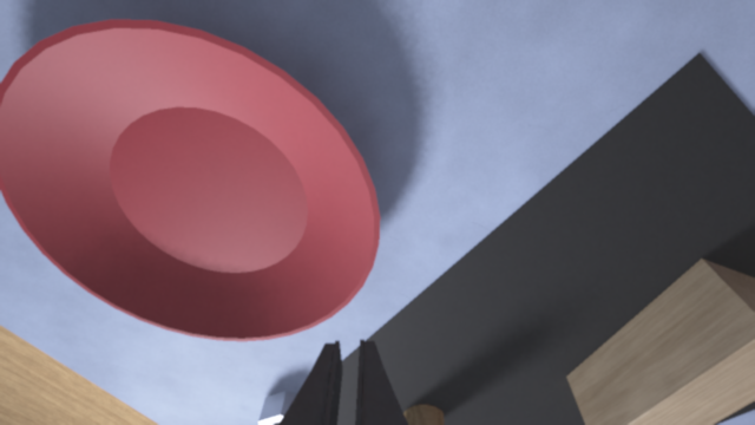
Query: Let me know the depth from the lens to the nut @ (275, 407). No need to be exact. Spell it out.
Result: twelve inches
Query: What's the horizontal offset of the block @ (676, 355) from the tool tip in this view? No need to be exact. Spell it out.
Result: seven inches right
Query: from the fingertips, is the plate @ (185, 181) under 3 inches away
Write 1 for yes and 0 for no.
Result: 0
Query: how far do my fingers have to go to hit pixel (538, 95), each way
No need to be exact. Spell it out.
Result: three inches right / three inches up / three inches forward
